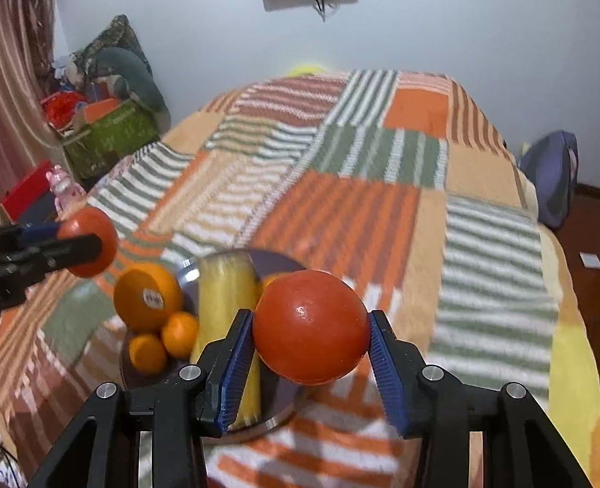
(1) Depth-wise, which is further back, the spot at pixel (503, 216) or the green box?
Solution: The green box
(2) what is distance of the spot at pixel (515, 115) to the camera
I need it in centimetres.
Solution: About 100.2 cm
(3) Which has the larger depth value, the spot at pixel (507, 330) or the spot at pixel (88, 94)?
Solution: The spot at pixel (88, 94)
